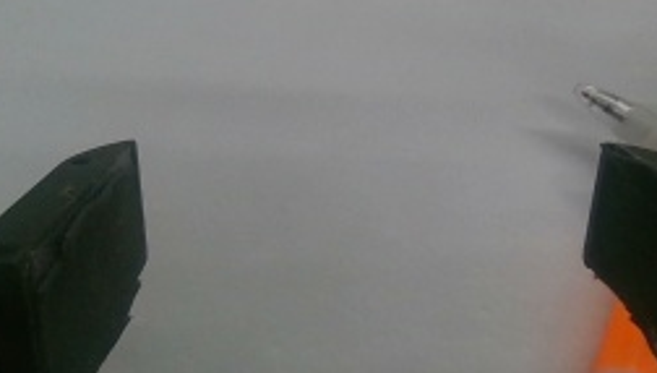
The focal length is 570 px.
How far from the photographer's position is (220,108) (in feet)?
0.55

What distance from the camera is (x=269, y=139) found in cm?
16.4

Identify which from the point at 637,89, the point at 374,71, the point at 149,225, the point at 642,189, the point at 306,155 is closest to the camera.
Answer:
the point at 642,189

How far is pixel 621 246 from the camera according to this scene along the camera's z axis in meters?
0.10

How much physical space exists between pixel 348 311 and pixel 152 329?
0.152 feet

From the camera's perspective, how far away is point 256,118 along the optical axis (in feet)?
0.55

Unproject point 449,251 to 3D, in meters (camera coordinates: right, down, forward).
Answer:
(0.032, 0.017, 0.155)

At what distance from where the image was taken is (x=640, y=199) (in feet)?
0.30

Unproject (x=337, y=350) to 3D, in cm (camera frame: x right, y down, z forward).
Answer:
(0.2, 3.8, 13.5)

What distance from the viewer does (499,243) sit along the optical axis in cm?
16.0

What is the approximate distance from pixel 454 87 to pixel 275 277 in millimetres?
92

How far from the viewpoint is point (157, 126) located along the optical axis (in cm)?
15.9

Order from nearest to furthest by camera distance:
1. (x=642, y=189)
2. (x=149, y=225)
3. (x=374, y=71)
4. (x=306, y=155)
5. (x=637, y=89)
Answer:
(x=642, y=189) < (x=149, y=225) < (x=306, y=155) < (x=374, y=71) < (x=637, y=89)

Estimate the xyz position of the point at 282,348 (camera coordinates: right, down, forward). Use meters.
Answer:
(-0.011, 0.037, 0.132)

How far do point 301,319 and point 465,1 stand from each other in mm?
142

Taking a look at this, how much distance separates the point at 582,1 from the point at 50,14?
20.0cm

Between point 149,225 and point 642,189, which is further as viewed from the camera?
point 149,225

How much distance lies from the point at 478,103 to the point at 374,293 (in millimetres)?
79

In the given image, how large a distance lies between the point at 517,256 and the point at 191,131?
9.7 cm

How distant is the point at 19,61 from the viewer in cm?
16.2

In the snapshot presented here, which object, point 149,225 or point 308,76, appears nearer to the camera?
point 149,225

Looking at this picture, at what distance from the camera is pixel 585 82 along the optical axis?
0.20 meters
